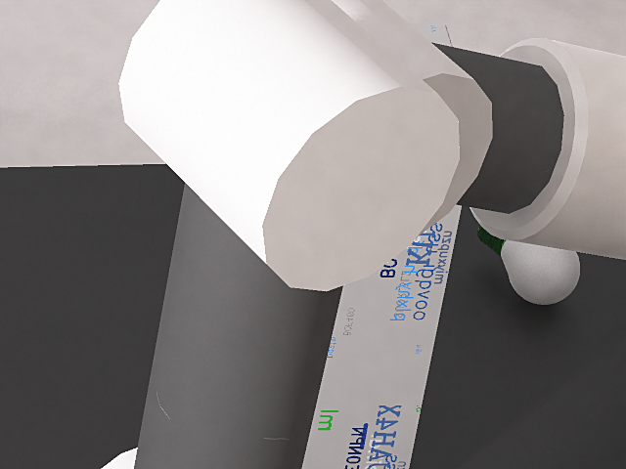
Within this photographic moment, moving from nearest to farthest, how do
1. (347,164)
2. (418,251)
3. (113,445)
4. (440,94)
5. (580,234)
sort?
1. (347,164)
2. (440,94)
3. (580,234)
4. (418,251)
5. (113,445)

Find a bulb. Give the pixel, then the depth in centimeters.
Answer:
(536, 269), 121.5 centimeters

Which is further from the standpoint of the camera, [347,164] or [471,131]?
[471,131]

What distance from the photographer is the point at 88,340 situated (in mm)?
1176

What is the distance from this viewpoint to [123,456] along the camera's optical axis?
2.778ft

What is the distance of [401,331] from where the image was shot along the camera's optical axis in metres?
1.051

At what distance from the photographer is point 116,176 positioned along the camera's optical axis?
1274 millimetres

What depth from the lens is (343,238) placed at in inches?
28.78

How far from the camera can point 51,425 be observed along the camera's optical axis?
1.129m

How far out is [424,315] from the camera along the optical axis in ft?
3.437

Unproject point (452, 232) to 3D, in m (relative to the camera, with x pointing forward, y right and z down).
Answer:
(1.023, 0.053, -0.001)

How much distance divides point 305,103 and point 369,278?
0.333 m

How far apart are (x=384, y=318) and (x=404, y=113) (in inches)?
13.26

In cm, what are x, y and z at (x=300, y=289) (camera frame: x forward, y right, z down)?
(75.2, -0.3, 1.6)

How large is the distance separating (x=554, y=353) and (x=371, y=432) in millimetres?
156

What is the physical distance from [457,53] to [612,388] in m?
0.371

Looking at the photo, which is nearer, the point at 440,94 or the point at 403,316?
the point at 440,94

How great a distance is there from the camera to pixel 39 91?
7.986 feet
